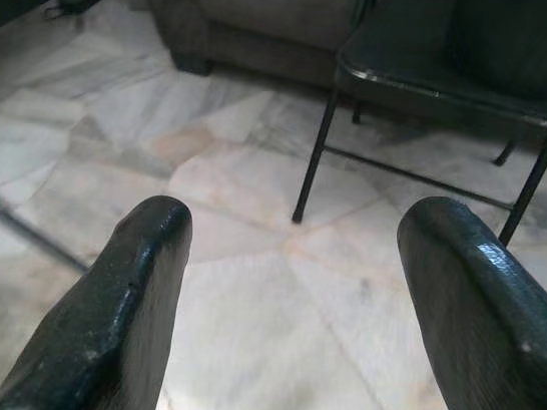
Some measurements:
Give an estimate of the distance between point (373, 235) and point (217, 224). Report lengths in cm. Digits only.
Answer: 35.0
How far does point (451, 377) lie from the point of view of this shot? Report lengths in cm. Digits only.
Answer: 7.7
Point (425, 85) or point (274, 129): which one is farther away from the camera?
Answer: point (274, 129)
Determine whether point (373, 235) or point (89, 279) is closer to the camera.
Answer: point (89, 279)
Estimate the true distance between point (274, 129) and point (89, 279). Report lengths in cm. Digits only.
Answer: 110.0
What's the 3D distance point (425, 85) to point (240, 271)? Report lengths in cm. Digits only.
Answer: 49.5
